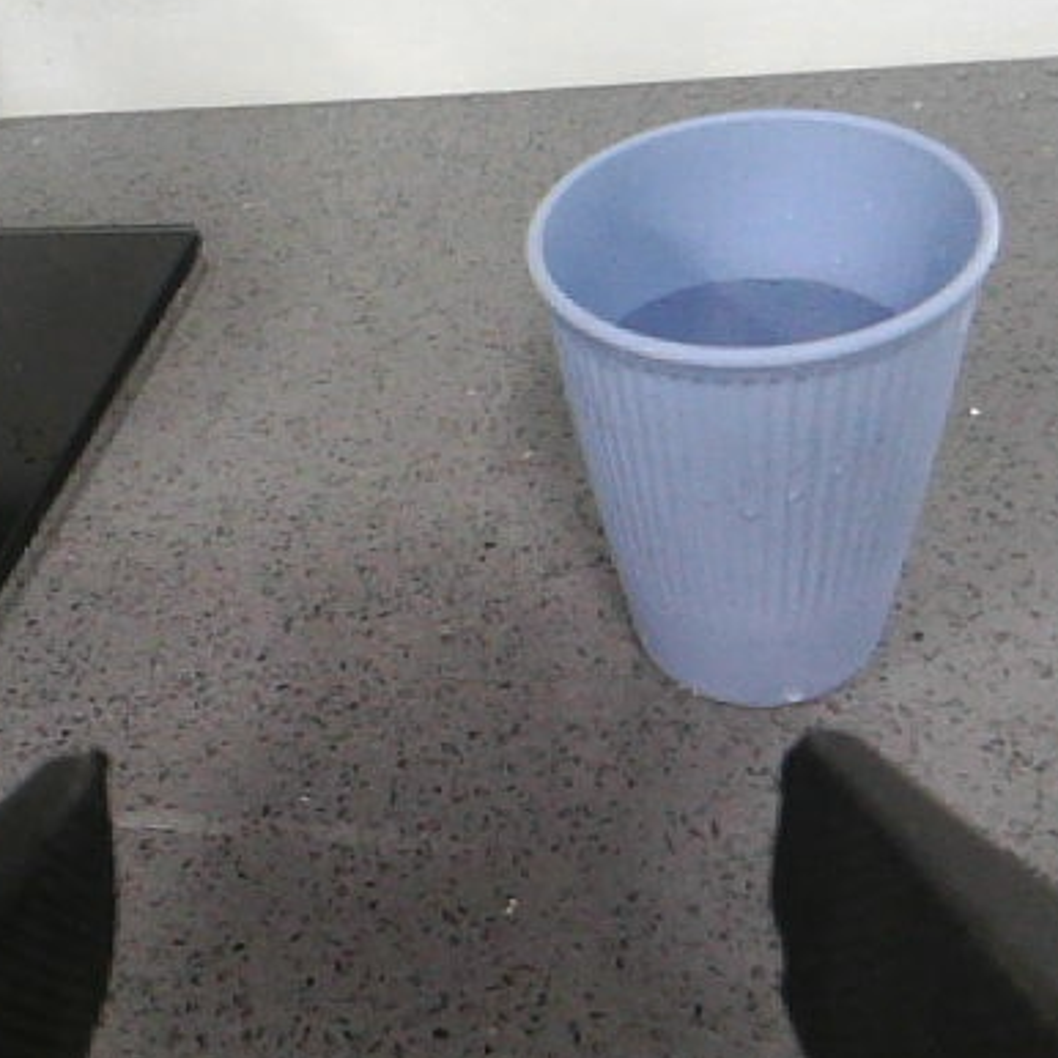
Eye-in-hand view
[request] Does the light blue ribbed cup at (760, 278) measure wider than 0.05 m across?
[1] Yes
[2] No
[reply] 1
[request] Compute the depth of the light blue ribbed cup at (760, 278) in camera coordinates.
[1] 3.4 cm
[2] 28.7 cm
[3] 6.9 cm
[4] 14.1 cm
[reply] 2
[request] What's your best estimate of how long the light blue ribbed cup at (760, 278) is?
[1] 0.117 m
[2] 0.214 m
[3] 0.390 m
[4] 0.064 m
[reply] 1
